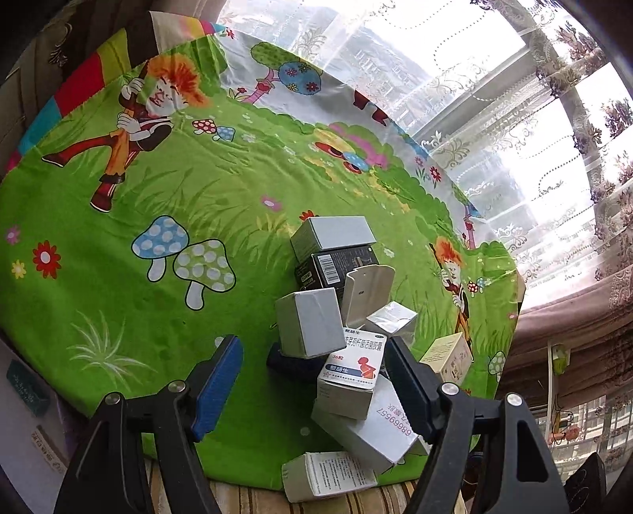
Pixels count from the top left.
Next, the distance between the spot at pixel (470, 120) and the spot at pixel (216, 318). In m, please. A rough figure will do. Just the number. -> 0.68
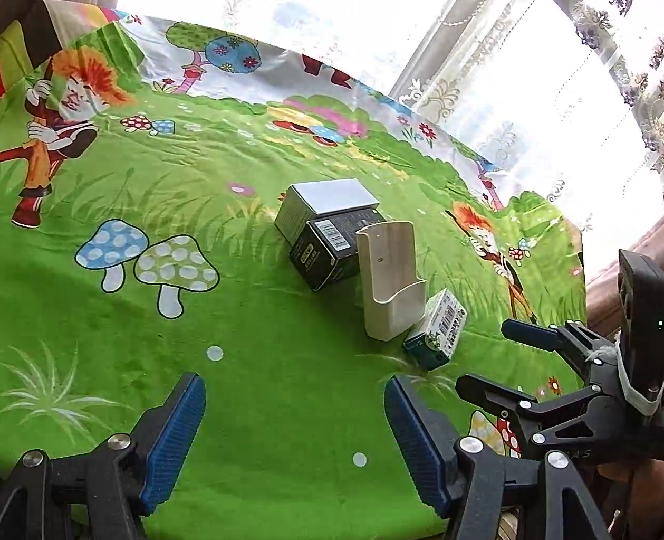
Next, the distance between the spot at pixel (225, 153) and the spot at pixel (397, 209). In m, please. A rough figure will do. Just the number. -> 0.21
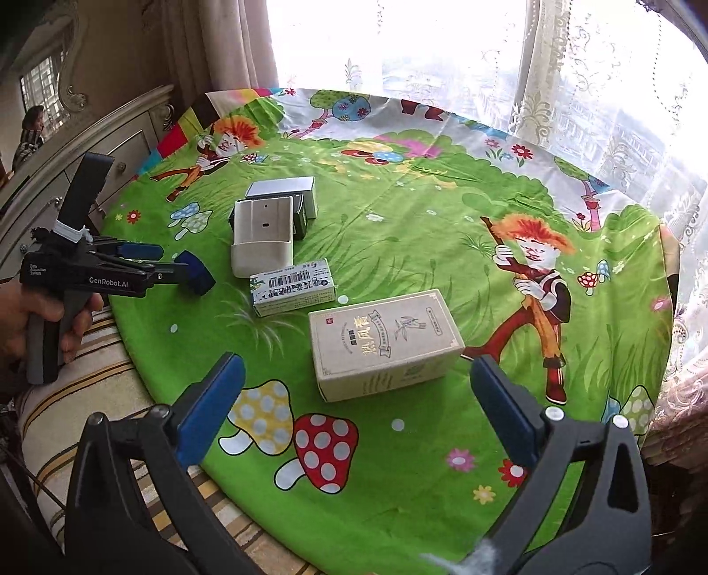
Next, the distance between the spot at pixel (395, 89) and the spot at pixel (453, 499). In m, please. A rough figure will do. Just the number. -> 0.72
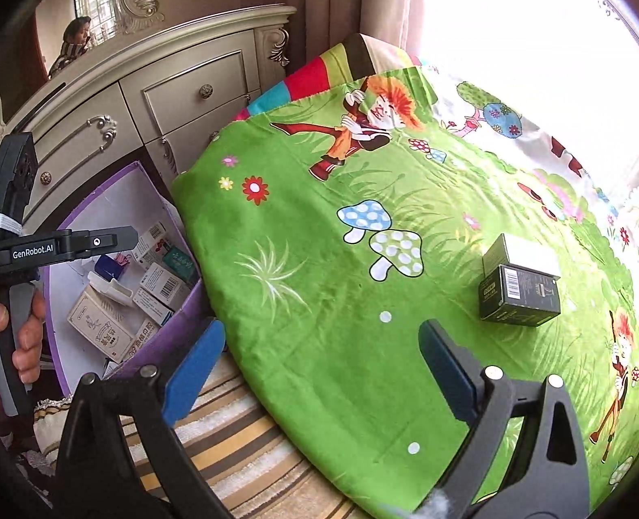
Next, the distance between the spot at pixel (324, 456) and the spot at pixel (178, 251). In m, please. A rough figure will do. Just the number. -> 0.32
